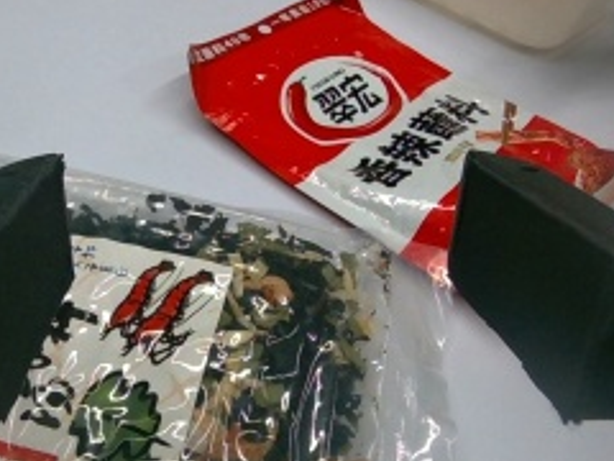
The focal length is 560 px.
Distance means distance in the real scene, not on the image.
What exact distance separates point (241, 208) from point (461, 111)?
157 millimetres

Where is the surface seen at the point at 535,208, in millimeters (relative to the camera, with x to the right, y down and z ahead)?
(34, -3, 90)

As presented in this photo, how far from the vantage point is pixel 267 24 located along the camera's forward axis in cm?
33.5

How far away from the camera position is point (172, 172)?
0.871 ft

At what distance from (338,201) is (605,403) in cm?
18.7

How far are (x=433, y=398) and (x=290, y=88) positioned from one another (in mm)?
185

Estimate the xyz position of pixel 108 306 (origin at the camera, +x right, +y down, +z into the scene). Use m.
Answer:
(-0.069, 0.026, 0.187)

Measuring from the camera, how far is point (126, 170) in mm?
261

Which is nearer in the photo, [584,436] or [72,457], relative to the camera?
[72,457]

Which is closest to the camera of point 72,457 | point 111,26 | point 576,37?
point 72,457

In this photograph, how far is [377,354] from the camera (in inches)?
8.09

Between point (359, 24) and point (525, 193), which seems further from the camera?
point (359, 24)

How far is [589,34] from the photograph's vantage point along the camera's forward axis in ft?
1.418

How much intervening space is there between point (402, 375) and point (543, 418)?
56 mm

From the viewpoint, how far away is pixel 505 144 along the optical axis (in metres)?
0.308

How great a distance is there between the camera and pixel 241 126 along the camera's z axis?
0.943 ft

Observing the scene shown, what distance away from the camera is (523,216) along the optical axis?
9.3 centimetres
